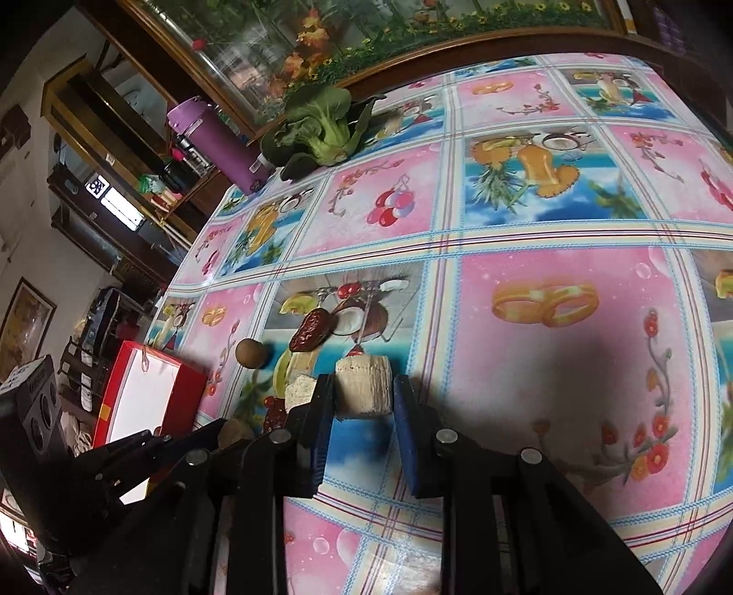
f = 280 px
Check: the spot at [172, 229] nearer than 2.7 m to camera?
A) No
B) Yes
B
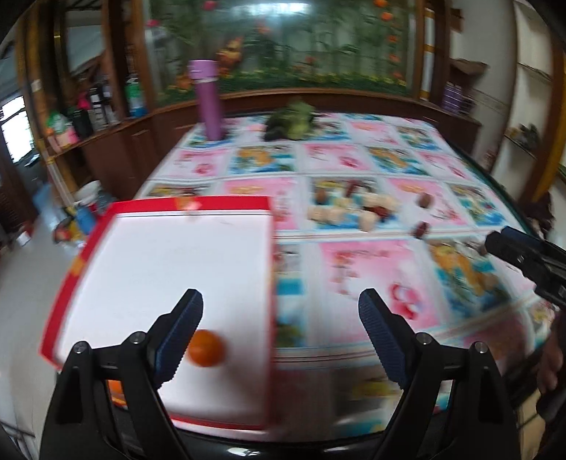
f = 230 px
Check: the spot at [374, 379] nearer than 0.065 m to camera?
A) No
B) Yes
A
